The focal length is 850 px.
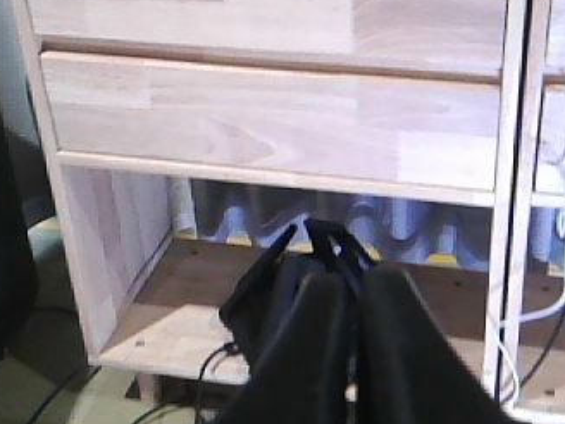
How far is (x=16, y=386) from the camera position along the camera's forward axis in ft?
4.624

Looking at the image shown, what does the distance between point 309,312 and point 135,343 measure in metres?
1.249

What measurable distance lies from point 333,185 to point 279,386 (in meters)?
0.916

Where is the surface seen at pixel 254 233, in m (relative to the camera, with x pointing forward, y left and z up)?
(1.535, 0.049, -0.038)

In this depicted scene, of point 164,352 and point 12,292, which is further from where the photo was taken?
point 12,292

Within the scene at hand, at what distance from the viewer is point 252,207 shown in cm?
152.3

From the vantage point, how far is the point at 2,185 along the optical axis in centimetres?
141.0

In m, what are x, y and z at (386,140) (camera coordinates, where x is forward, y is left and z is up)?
(0.948, -0.117, 0.079)

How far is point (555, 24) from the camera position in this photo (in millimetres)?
831

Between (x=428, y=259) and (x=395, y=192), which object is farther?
(x=428, y=259)

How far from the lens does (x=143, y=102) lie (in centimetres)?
102.9

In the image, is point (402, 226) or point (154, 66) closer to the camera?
point (154, 66)

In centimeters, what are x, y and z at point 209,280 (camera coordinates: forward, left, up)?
(142.9, 11.7, -11.0)

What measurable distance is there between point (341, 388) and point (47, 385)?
54.81 inches

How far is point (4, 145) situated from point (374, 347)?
4.556 feet

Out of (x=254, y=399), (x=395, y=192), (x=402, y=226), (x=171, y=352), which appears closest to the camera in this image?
(x=254, y=399)

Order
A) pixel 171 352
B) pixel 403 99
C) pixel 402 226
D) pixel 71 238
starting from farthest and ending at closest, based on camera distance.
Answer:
pixel 402 226, pixel 171 352, pixel 71 238, pixel 403 99

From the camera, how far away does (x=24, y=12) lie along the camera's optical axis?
100.4 cm

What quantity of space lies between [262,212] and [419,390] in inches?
56.36

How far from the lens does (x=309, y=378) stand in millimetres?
90

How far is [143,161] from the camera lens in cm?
107.9

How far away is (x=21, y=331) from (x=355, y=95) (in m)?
0.846

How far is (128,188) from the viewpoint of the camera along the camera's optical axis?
131.4 centimetres
